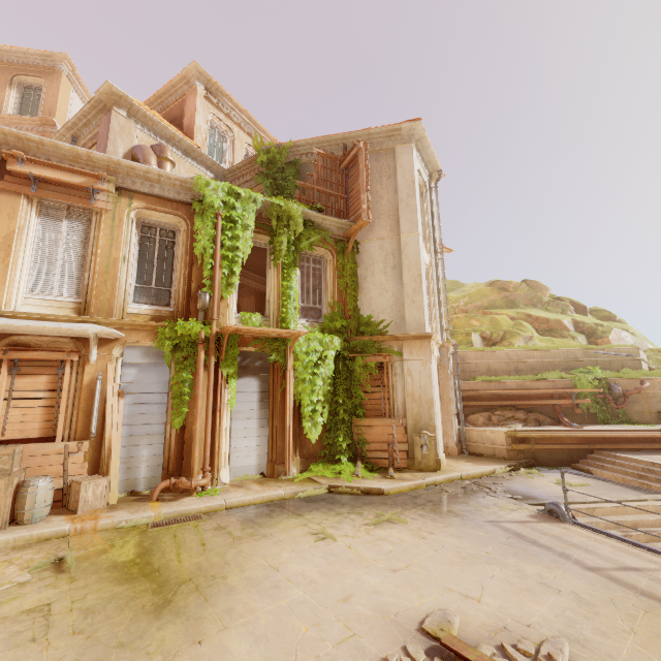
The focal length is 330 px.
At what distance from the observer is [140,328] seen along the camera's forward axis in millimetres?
9109

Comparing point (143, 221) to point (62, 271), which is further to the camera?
point (143, 221)

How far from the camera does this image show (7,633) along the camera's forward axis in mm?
3822

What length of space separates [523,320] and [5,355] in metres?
27.7

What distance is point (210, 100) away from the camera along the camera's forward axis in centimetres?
1562

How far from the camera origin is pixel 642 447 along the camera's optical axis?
37.3ft

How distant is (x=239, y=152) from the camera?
1702 centimetres

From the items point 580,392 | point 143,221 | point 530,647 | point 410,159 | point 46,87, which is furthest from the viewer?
point 46,87

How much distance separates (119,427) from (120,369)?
4.95ft

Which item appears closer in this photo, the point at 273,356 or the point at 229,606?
the point at 229,606

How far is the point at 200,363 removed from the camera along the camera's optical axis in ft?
29.8

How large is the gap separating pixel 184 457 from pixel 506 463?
10.5 m

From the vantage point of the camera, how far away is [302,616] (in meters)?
4.06

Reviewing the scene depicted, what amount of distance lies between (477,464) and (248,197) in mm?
11934

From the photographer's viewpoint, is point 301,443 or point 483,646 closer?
point 483,646

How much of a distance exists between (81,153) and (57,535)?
29.9 ft

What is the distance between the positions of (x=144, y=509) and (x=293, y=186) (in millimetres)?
12135

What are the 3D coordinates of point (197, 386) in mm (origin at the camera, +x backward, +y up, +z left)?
(-8938, -1522, 3589)

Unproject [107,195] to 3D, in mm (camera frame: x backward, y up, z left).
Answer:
(-9328, 3804, 6282)

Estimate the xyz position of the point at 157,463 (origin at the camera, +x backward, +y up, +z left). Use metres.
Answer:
(-8.99, -3.61, 4.71)

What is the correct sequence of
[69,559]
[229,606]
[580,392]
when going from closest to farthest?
[229,606] < [69,559] < [580,392]

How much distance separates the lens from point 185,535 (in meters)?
6.47

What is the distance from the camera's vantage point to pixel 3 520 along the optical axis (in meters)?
6.48
